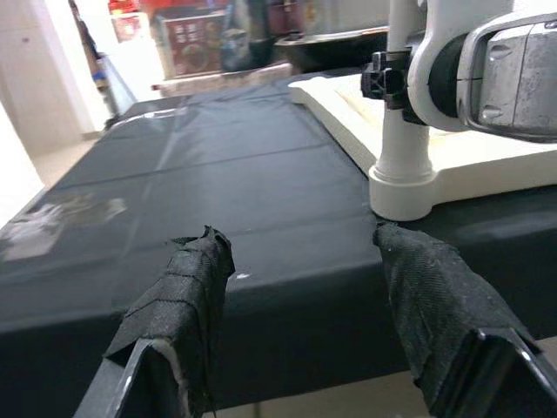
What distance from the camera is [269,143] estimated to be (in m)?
0.51

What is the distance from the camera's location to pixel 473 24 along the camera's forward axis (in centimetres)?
17.1

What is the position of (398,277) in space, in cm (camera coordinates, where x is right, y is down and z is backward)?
(3.0, 1.8, -9.0)

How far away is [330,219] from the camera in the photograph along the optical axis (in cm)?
29.9

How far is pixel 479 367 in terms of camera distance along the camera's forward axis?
0.203ft

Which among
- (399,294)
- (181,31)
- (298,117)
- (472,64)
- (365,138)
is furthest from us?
(181,31)

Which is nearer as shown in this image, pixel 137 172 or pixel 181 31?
pixel 137 172

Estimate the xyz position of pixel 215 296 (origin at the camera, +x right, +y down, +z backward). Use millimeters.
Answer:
(-16, 21, -83)

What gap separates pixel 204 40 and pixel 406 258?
1.36 metres

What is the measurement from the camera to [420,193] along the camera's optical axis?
27.2cm

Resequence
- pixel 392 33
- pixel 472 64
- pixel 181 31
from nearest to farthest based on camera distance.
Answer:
pixel 472 64 < pixel 392 33 < pixel 181 31

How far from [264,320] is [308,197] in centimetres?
14.7

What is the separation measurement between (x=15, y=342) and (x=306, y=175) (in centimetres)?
28.5

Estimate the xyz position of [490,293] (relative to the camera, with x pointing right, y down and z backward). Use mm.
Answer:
(40, 16, -68)

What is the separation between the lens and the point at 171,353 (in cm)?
6.1

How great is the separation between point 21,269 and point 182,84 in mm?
1131

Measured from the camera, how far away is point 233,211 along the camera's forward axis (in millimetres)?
334

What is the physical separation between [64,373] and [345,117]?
0.38m

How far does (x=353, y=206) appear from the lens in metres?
0.31

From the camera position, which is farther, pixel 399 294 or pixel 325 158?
pixel 325 158

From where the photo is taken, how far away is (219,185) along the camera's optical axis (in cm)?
39.4

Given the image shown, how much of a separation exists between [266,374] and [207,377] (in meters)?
0.18

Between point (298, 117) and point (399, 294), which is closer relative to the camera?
point (399, 294)
